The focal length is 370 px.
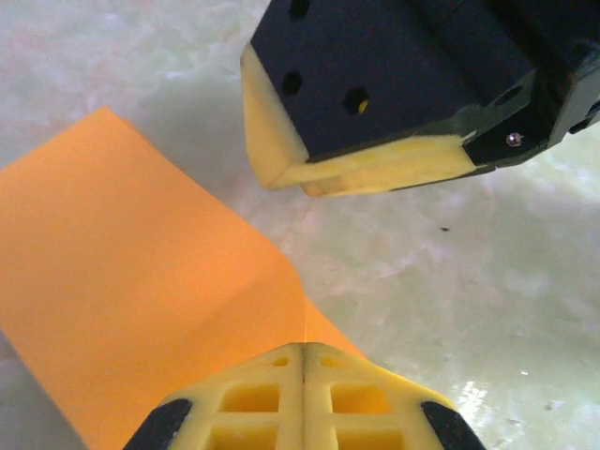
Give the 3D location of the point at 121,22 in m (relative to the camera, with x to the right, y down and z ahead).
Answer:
(-0.114, -0.129, 0.233)

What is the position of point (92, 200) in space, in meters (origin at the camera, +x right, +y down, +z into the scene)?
(-0.101, -0.012, 0.178)

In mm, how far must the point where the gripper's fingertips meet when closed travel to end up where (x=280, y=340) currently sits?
69

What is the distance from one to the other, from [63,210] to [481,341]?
8.24 inches

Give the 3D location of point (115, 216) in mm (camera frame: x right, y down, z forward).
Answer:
(-89, -4, 176)

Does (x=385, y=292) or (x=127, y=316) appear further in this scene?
(x=385, y=292)

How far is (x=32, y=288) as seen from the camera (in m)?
0.159

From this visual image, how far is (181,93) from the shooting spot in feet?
0.706

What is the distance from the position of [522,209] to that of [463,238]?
0.149ft

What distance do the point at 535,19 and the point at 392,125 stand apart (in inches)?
1.23

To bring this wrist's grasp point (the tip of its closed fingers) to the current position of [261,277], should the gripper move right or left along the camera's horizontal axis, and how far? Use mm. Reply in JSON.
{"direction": "left", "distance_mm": 19}

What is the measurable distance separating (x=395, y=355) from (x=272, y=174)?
111 mm

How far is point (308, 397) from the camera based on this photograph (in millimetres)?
65

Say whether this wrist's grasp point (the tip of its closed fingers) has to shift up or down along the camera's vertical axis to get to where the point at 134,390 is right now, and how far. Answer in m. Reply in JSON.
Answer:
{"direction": "down", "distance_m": 0.036}

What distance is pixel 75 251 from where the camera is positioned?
0.167 metres

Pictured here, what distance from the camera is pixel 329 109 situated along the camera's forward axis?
0.081m

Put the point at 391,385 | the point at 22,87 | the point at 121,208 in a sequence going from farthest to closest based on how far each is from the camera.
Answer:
1. the point at 22,87
2. the point at 121,208
3. the point at 391,385

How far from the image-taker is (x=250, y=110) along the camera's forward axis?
100 millimetres

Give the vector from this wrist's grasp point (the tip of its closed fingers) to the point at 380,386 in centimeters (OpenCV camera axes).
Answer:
(1.4, 0.1, -2.6)

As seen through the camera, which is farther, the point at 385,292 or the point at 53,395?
the point at 385,292

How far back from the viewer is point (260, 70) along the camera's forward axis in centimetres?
9.1

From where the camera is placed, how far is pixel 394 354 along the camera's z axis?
16.7 cm

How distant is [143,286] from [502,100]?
5.99 inches

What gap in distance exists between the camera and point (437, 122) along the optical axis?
70 mm

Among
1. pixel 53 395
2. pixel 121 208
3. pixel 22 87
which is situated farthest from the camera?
pixel 22 87

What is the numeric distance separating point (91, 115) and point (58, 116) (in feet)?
0.055
